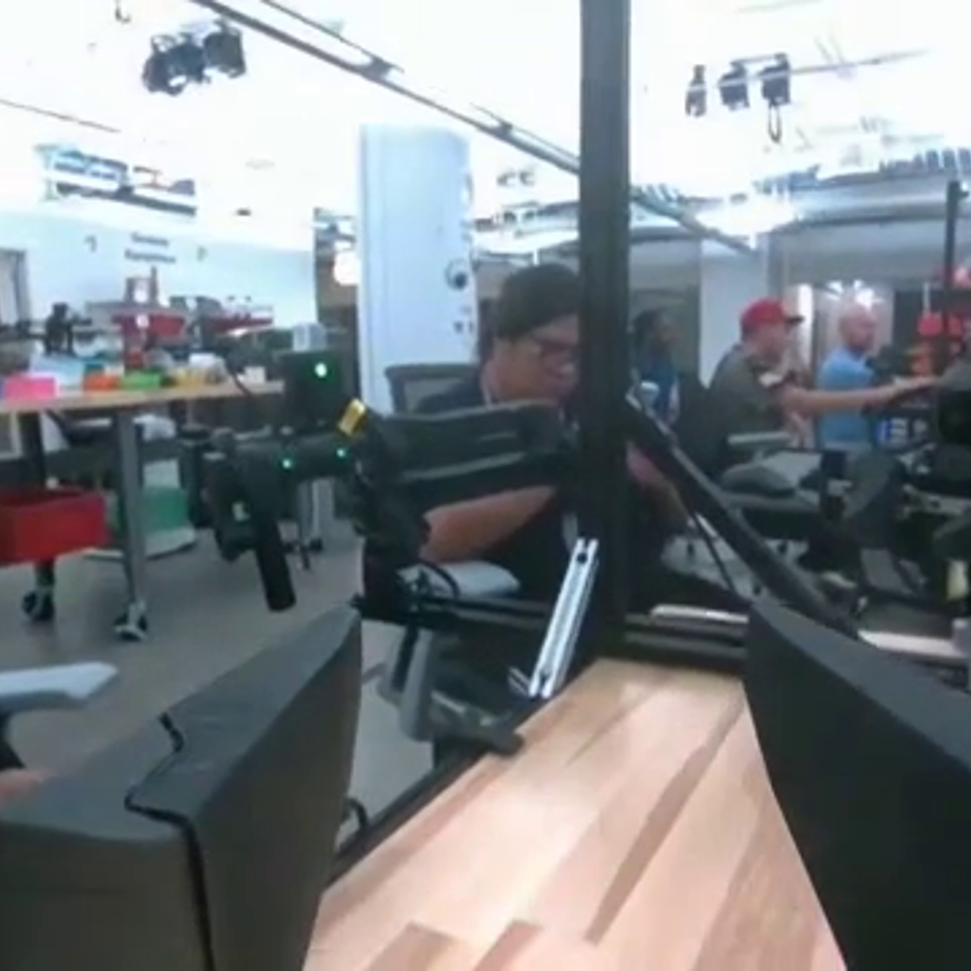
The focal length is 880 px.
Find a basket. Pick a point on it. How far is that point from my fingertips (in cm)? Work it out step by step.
Where the fingertips would meet: pixel (554, 637), depth ≈ 10.9 cm
Basket: pixel (22, 524), depth ≈ 326.4 cm
Ahead = object depth - fingertip depth = 326.4 - 10.9 = 315.5 cm
Right of the fingertips ≈ -168.3 cm
Down from the fingertips ≈ 11.7 cm
Distance = sqrt(ahead^2 + right^2 + down^2) = sqrt(315.5^2 + (-168.3)^2 + 11.7^2) = 357.8 cm
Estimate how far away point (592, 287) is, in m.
0.756
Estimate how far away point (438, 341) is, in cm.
421.1
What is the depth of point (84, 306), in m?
4.388
